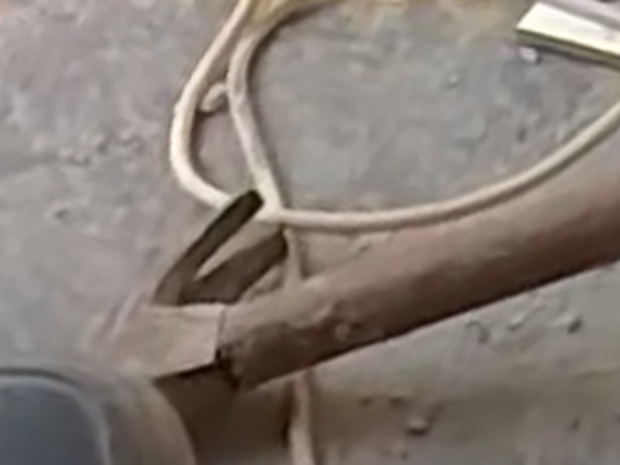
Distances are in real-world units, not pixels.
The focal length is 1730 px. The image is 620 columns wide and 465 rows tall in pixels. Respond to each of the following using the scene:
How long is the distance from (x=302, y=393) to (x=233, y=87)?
0.554 feet

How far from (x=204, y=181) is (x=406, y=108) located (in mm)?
86

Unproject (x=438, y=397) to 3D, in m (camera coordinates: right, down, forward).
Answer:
(0.041, 0.052, 0.552)

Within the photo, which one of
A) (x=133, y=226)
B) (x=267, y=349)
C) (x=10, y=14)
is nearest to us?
(x=267, y=349)

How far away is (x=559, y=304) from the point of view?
1.859 ft

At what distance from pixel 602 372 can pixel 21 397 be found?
18.0 centimetres

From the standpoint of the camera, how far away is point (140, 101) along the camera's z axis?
2.251 feet

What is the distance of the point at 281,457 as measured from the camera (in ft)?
1.785

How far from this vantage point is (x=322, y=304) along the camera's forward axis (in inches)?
20.67

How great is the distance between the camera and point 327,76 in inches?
27.27

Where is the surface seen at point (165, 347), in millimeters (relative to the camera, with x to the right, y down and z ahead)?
(-43, 34, 536)

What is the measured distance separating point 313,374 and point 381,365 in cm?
2.3

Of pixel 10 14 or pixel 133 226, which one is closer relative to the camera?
pixel 133 226

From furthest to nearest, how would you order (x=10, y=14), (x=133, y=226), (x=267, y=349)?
(x=10, y=14) > (x=133, y=226) > (x=267, y=349)

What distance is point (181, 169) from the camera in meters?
0.639

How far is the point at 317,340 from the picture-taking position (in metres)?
0.529

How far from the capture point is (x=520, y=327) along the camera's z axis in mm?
564

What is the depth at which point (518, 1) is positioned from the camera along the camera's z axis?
0.697 metres

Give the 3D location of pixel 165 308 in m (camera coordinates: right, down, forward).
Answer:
(-0.045, 0.024, 0.561)

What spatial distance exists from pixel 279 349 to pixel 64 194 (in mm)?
155

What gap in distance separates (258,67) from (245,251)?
0.114m

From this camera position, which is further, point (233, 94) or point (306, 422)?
point (233, 94)
